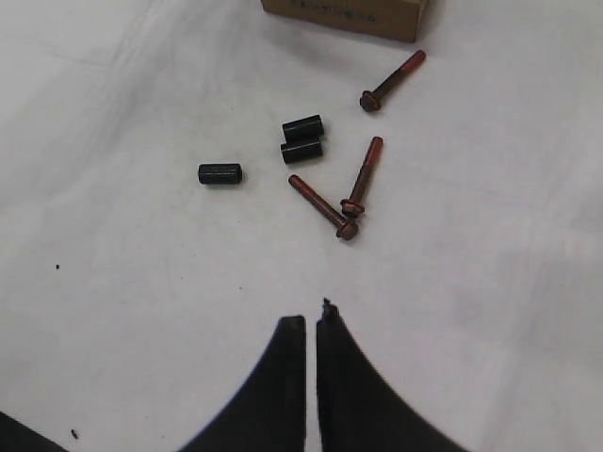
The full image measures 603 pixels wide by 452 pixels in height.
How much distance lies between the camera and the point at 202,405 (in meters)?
0.355

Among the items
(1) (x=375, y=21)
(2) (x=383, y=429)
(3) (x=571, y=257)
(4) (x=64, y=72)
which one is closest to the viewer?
(2) (x=383, y=429)

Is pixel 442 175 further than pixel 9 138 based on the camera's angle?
No

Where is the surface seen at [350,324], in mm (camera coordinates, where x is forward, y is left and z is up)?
(361, -34, -92)

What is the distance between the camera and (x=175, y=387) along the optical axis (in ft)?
1.185

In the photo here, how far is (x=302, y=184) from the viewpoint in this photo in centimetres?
38.9

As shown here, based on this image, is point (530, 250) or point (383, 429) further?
point (530, 250)

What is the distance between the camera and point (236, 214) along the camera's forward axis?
0.401 meters

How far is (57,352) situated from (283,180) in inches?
9.18

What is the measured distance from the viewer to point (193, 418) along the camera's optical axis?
0.353 m

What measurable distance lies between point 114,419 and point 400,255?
0.843 ft

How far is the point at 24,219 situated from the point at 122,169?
9.8cm

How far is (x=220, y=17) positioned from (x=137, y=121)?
13.8cm

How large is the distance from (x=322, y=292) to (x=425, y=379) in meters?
0.099

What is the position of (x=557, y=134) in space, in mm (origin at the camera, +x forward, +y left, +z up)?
(393, -212, 61)

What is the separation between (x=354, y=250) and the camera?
0.380m

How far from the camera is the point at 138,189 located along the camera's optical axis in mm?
419

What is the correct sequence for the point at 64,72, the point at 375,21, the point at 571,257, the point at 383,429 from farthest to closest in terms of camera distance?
the point at 64,72, the point at 375,21, the point at 571,257, the point at 383,429

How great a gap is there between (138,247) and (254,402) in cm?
35.1

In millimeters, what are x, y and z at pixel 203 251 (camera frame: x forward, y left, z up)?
(393, 88, -39)

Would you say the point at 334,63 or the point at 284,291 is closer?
the point at 284,291

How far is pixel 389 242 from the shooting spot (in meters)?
0.378

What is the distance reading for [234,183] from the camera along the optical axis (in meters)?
0.400
